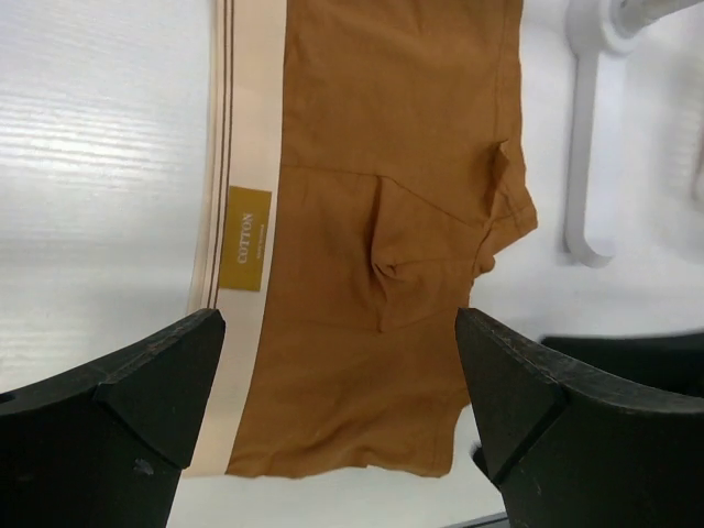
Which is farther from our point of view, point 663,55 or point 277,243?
point 663,55

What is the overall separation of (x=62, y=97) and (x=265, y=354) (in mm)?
168

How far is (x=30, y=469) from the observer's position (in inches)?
2.50

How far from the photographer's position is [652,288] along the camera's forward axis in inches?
16.17

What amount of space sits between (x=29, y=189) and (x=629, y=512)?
25.0cm

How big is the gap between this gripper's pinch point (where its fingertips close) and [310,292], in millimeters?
118

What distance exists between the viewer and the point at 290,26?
239 mm

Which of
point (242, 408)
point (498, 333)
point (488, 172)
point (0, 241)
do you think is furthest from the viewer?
point (488, 172)

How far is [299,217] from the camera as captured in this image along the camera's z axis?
0.841 ft

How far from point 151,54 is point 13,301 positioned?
13.9 cm

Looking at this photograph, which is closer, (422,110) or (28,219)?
(28,219)

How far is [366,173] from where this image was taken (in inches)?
10.64

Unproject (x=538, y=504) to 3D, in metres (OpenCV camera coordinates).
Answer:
(0.038, 0.048, 0.087)

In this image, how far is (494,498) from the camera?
36.3 cm

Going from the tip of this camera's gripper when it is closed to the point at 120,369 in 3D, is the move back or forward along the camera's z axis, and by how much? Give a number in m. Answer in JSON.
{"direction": "back", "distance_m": 0.057}

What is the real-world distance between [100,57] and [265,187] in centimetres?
9.9

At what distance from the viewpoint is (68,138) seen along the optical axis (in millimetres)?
205

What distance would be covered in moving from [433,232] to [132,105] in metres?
0.193

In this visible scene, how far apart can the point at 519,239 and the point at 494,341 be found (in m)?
0.221

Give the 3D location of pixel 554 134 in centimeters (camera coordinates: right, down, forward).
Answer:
(15.5, -10.5, 33.2)

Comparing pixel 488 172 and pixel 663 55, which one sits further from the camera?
pixel 663 55

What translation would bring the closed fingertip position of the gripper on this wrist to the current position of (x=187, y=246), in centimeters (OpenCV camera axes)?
(-8.6, -2.9, 8.5)

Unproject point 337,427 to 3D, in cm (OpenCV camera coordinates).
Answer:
(-1.2, 10.4, 28.5)

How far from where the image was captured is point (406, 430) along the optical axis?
1.012 ft

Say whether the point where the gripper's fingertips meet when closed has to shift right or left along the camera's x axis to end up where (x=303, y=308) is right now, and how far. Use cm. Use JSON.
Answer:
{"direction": "left", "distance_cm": 2.6}

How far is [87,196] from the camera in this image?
0.694ft

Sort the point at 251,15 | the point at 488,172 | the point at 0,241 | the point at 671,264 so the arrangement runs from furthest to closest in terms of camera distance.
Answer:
the point at 671,264
the point at 488,172
the point at 251,15
the point at 0,241
